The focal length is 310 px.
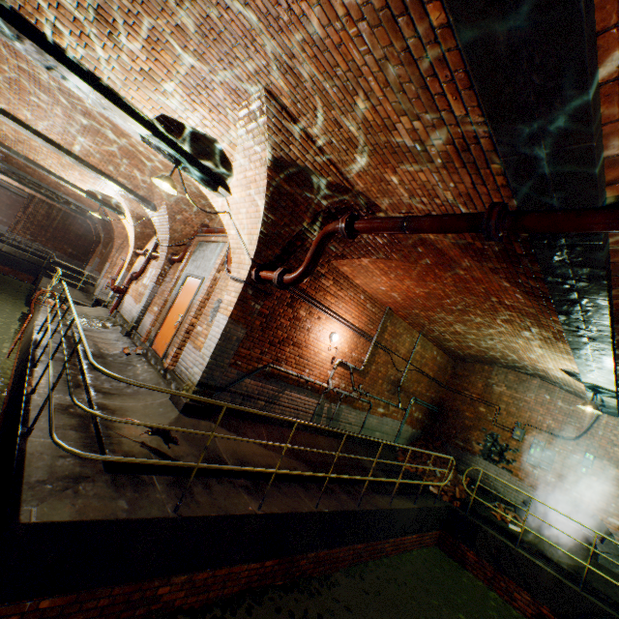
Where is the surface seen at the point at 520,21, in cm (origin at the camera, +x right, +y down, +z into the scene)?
(111, -151, 163)

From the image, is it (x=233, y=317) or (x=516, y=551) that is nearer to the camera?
(x=233, y=317)

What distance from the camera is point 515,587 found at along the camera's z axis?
7.50m

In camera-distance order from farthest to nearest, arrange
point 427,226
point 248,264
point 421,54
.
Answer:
1. point 248,264
2. point 427,226
3. point 421,54

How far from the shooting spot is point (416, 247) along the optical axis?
218 inches

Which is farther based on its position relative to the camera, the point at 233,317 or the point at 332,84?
the point at 233,317

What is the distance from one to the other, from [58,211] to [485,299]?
94.2 feet

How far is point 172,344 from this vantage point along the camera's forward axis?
23.9 feet

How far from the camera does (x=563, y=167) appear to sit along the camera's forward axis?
2307mm

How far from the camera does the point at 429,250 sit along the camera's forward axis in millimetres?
5395

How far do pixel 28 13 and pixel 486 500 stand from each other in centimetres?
1463

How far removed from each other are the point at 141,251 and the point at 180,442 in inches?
410

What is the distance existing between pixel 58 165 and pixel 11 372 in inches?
297

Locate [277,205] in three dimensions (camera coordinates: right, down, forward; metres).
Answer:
(-0.53, -1.70, 5.06)

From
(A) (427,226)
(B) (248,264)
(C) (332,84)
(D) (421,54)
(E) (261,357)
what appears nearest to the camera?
(D) (421,54)

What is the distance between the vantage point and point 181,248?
9.80 meters

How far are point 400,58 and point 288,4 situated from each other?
40.2 inches

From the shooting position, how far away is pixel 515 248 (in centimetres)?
385

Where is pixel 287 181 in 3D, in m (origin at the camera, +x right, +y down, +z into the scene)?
(-0.33, -1.95, 4.70)

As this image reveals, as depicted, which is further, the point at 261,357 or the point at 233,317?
the point at 261,357

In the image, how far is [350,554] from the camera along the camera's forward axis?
6102 mm

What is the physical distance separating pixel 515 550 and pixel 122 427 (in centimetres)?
951

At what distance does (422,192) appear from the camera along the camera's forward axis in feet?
12.9
